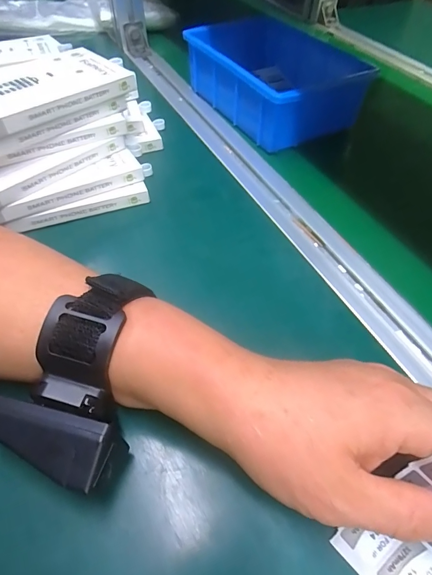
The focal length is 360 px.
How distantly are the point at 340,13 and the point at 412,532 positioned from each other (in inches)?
33.41

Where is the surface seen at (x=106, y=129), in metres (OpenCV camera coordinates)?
(-0.094, -0.136, 0.307)

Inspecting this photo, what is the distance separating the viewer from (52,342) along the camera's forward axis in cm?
16.8

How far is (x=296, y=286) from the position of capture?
0.894ft

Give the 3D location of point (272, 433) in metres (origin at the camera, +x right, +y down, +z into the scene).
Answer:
(0.023, 0.060, 0.146)

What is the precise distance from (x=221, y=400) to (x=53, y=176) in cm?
23.7

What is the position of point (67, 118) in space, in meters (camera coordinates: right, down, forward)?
(-0.119, -0.136, 0.287)

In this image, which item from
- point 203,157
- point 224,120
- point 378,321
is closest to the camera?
point 378,321

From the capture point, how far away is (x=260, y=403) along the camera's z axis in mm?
152

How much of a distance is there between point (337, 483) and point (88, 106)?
12.25 inches

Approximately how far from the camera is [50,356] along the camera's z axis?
17.1 centimetres

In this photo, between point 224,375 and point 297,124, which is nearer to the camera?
point 224,375

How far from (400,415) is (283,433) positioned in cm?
4.6

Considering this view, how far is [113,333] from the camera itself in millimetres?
171

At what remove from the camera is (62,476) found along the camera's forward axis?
0.525 ft

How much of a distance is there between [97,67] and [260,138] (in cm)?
17.1

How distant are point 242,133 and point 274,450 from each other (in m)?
0.35

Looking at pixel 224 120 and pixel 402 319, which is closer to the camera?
pixel 402 319

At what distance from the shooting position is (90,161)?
310 mm

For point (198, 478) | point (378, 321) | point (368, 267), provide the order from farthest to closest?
point (368, 267)
point (378, 321)
point (198, 478)

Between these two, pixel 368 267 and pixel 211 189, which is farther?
pixel 211 189

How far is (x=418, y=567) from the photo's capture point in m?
0.16

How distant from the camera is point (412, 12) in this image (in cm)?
75.3
